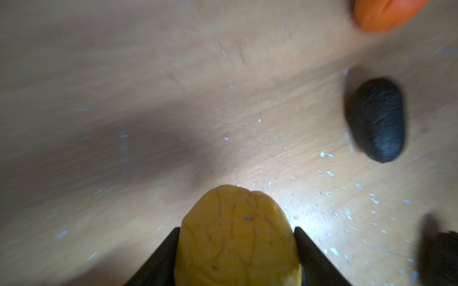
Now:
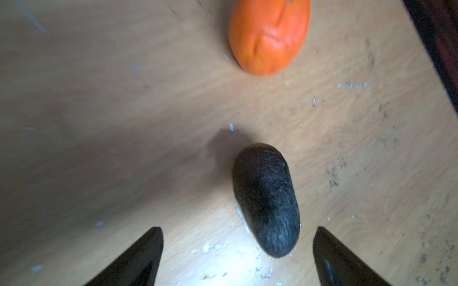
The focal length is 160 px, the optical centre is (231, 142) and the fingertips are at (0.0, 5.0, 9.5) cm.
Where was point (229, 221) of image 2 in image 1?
[339, 139]
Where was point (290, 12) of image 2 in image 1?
out of view
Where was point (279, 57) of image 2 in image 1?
[405, 13]
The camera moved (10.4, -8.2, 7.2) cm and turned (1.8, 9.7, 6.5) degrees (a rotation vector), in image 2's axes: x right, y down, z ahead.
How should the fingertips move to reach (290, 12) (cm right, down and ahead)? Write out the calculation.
Match in image 1: out of view, so can't triangulate
Estimated depth ≈ 11.6 cm
Right of the camera ≈ 4.3 cm
Down from the camera ≈ -8.9 cm
Offset = (right, down, depth) - fingertips = (4.3, -8.9, 11.6) - (0.0, 5.0, 9.5) = (4.3, -13.9, 2.1) cm
Is that point where the fingertips would close? no
